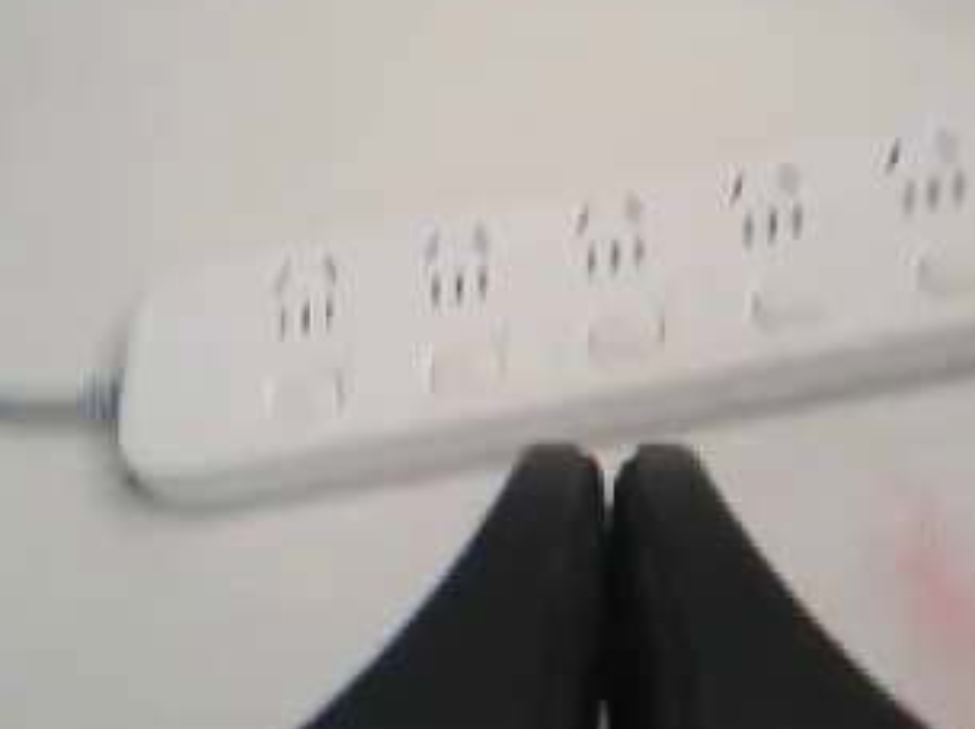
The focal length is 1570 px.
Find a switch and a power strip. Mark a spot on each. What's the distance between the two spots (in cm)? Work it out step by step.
Switch: pixel (621, 330), depth ≈ 39.5 cm
Power strip: pixel (819, 266), depth ≈ 39.4 cm
Offset across the image ≈ 5.2 cm
Depth offset = 39.5 − 39.4 = 0.1 cm
Straight-line distance = √(offset across the image² + depth offset²) = √(5.2² + 0.1²) = 5.2 cm
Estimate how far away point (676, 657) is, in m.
0.084
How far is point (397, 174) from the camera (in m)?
0.470
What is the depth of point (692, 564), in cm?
9.5
